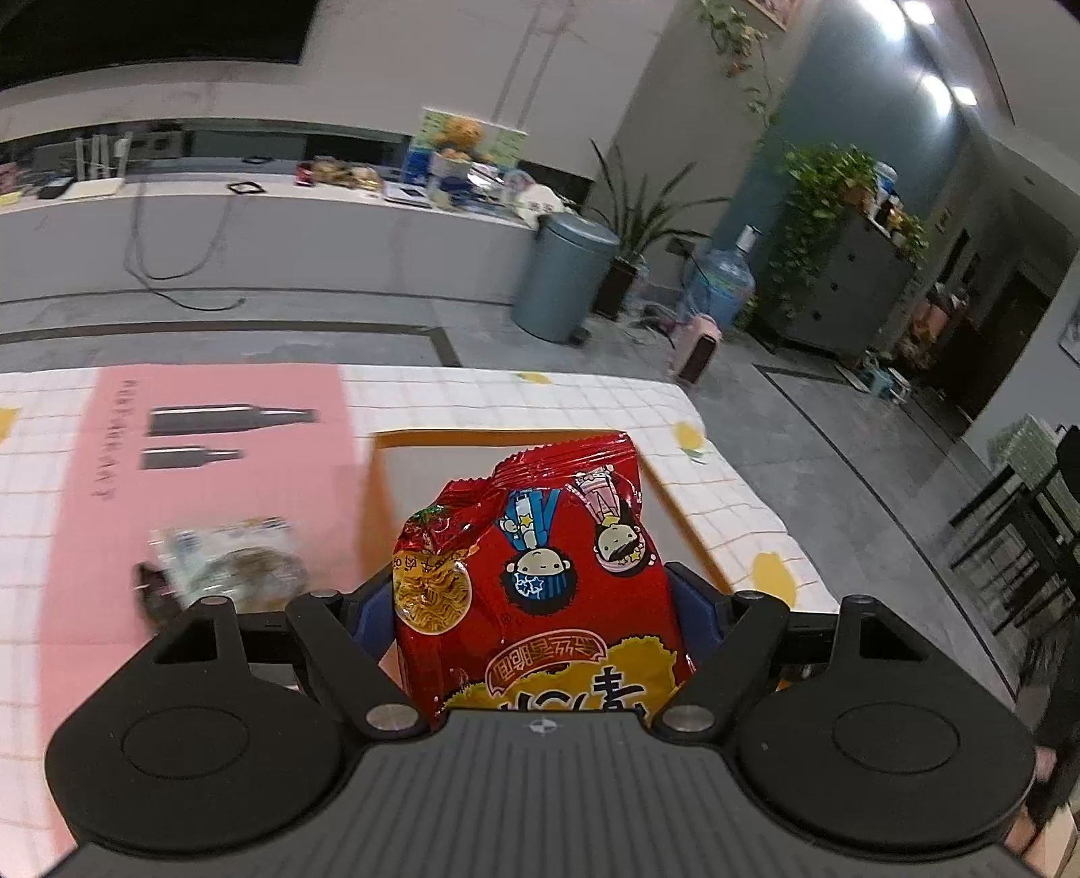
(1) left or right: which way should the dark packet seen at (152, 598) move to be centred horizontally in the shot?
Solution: Right
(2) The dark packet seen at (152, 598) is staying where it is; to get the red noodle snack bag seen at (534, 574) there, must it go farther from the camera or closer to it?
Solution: Farther
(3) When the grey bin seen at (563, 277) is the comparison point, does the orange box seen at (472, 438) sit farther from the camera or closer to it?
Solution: Closer
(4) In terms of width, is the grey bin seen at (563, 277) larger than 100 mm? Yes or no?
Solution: Yes
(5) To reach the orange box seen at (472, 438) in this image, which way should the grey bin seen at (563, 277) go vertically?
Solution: Down
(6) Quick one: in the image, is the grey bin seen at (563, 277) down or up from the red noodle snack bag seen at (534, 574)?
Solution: Up
